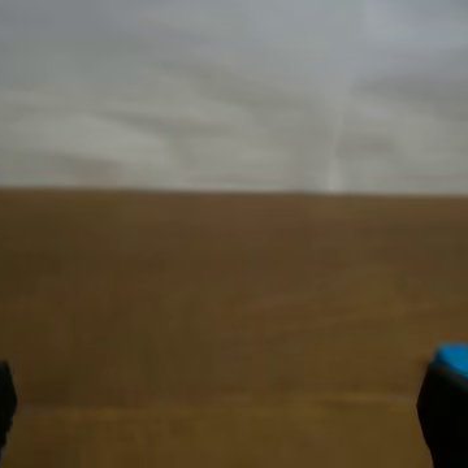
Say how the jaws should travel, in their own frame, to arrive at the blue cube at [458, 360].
Right 18.0 cm, down 15.9 cm, forward 18.9 cm.

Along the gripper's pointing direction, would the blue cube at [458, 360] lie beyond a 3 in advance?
Yep.

